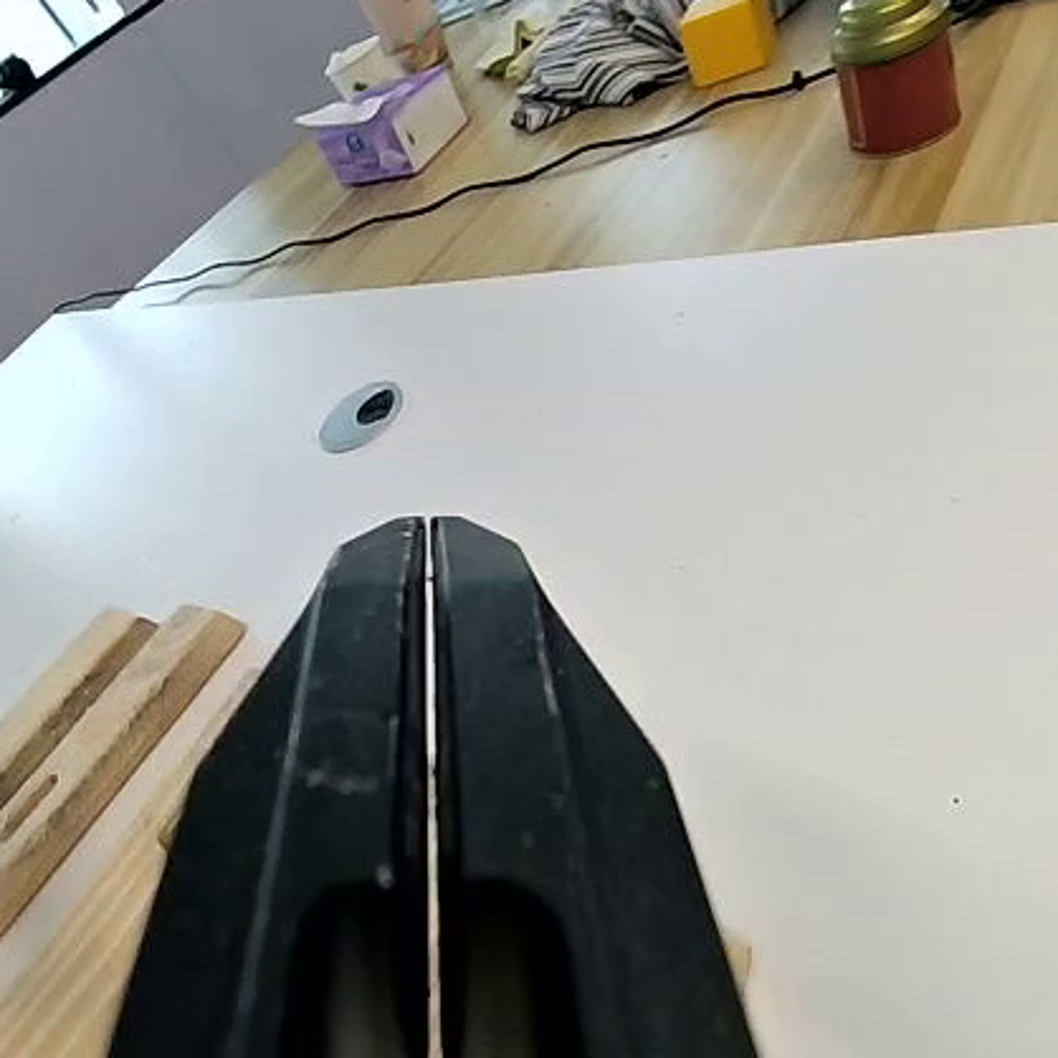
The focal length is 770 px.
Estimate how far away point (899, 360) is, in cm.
29.6
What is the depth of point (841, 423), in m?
0.289
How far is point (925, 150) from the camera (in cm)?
38.9
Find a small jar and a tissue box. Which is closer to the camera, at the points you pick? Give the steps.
Small jar: pixel (892, 36), depth ≈ 37.1 cm
Tissue box: pixel (375, 137), depth ≈ 74.8 cm
Compare the depths: 37.1 < 74.8
Closer to the camera: small jar
